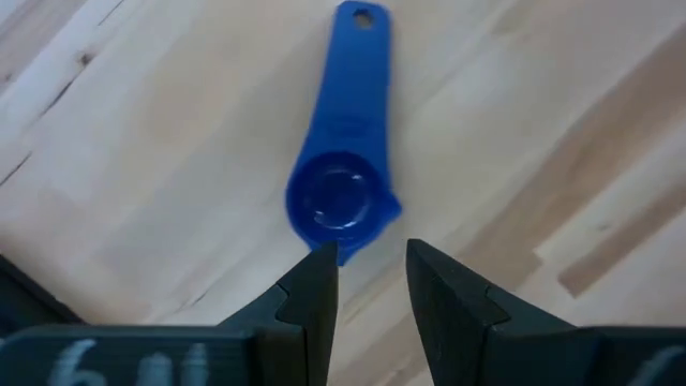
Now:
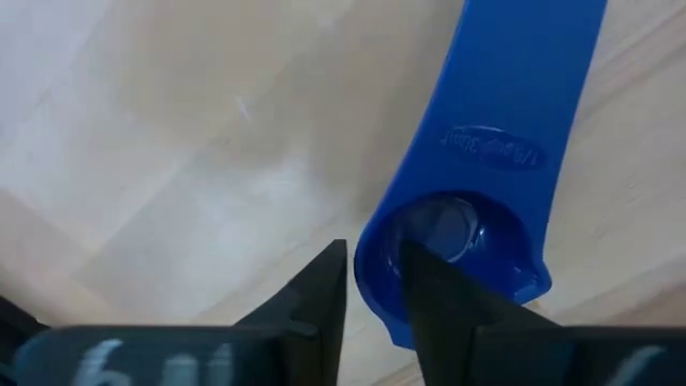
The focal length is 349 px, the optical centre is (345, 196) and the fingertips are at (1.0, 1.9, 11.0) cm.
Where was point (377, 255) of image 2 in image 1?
[300, 202]
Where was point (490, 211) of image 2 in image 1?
[359, 166]
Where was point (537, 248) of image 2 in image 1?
[386, 181]
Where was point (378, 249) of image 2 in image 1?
[301, 197]
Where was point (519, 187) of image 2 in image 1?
[366, 144]
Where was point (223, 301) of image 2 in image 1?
[201, 267]
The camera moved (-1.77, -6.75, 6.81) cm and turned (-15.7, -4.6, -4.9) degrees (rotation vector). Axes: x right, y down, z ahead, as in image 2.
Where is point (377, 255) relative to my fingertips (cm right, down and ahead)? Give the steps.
Match in image 1: (300, 202)
Lens distortion: small
Corrected for the turn = (300, 202) rotated by (15.7, 4.6, 4.9) degrees = (331, 102)
Parallax in y = 102 − 255 = -153 px
Pixels from centre = 102 − 196 = -94 px
Depth = (focal length × move down − pixels from centre × move ahead) / parallax = (349 × (-6.75) − (-94) × 6.81) / (-153) = (-2355.75 − (-640.14)) / (-153) = -1715.61 / (-153) = 11.2 cm
Right of the camera = (x − centre x) × depth / focal length = (377 − 345) × 11.2 / 349 = 1.0 cm
Down from the camera = (y − centre y) × depth / focal length = (255 − 196) × 11.2 / 349 = 1.9 cm
From the fingertips = (right, down, depth) − fingertips = (1.0, 1.9, 11.2) − (1.0, 1.9, 11.0) = (0.0, 0.0, 0.2) cm
Would closing now pinch that exact spot? yes
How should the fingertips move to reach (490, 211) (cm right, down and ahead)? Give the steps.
Match in image 1: (359, 166)
Lens distortion: small
Corrected for the turn = (359, 166) rotated by (15.7, 4.6, 4.9) degrees = (396, 67)
Parallax in y = 67 − 211 = -144 px
Pixels from centre = 67 − 196 = -129 px
Depth = (focal length × move down − pixels from centre × move ahead) / parallax = (349 × (-6.75) − (-129) × 6.81) / (-144) = (-2355.75 − (-878.49)) / (-144) = -1477.26 / (-144) = 10.3 cm
Right of the camera = (x − centre x) × depth / focal length = (490 − 345) × 10.3 / 349 = 4.3 cm
Down from the camera = (y − centre y) × depth / focal length = (211 − 196) × 10.3 / 349 = 0.4 cm
From the fingertips = (right, down, depth) − fingertips = (4.3, 0.4, 10.3) − (1.0, 1.9, 11.0) = (3.3, -1.5, -0.7) cm
Would closing now pinch that exact spot? maybe
